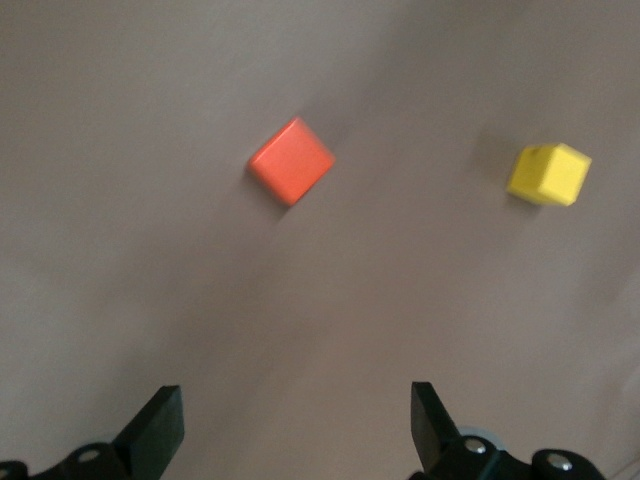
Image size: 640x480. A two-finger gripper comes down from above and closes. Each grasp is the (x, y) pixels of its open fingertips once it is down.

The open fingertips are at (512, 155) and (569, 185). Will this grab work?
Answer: Yes

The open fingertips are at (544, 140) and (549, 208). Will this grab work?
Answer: Yes

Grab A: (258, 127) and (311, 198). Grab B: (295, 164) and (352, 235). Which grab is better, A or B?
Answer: A

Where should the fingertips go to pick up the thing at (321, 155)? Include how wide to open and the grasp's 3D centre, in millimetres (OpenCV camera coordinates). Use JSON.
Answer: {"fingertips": [[255, 194], [316, 134]], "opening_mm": 78, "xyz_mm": [-33, -72, 347]}

